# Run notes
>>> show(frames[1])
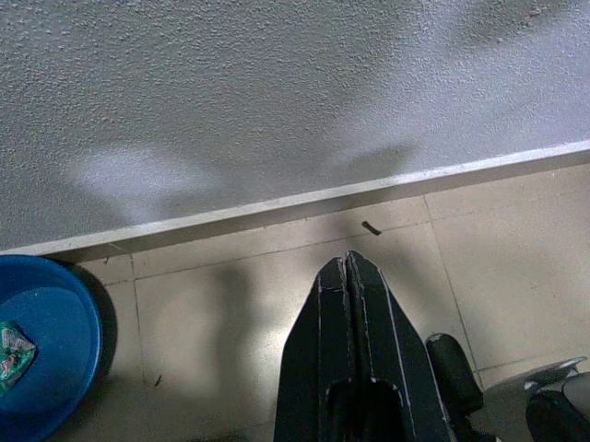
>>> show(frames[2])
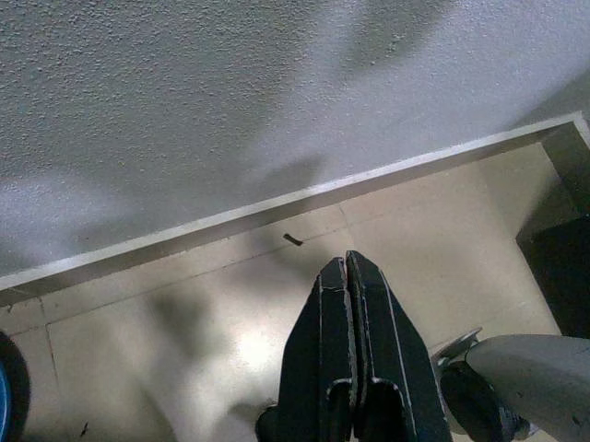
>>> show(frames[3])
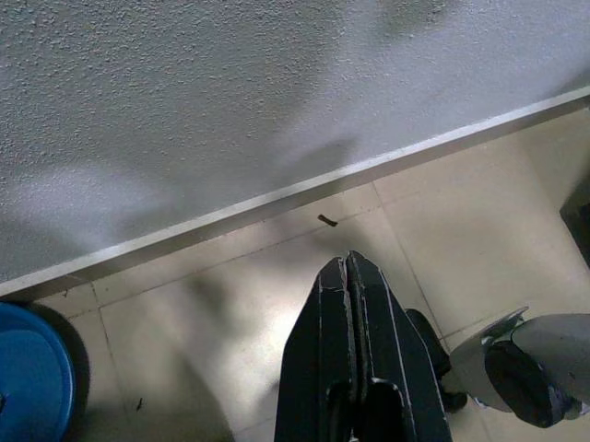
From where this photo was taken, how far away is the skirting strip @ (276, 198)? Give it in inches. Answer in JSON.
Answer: {"estimate_in": 24.7}
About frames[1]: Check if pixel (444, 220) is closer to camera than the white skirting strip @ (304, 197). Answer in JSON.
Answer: {"estimate": false}
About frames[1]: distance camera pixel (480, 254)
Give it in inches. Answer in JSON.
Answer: {"estimate_in": 27.6}
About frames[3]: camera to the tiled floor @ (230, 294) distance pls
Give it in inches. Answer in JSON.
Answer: {"estimate_in": 26.9}
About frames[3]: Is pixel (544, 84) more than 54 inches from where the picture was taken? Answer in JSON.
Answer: {"estimate": false}
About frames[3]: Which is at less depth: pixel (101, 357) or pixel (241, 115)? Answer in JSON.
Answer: {"estimate": "pixel (241, 115)"}
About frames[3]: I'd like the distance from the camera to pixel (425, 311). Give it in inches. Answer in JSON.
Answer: {"estimate_in": 27.9}
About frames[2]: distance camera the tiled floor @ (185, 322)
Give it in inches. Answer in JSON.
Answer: {"estimate_in": 26.1}
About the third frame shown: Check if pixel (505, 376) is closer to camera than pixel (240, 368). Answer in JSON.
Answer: {"estimate": true}
